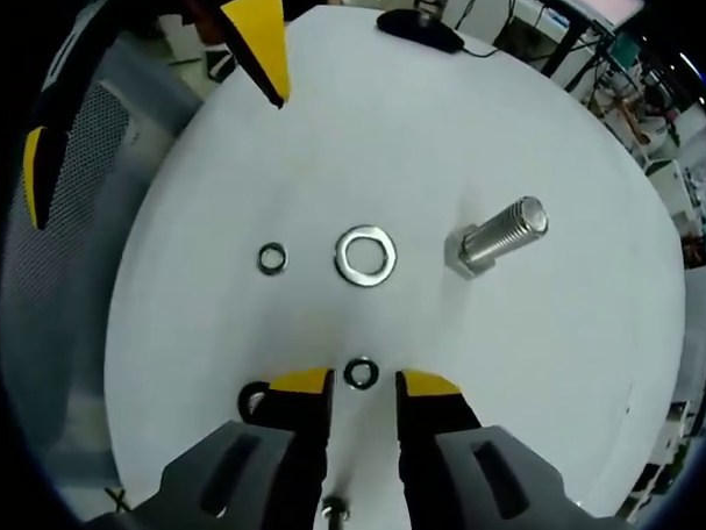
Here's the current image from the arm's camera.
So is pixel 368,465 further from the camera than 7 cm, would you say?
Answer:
yes
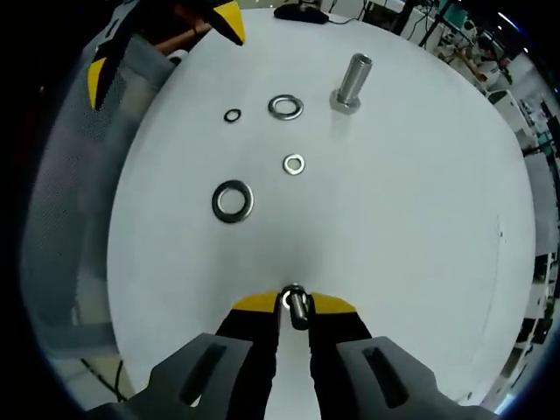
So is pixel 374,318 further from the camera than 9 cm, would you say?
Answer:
yes
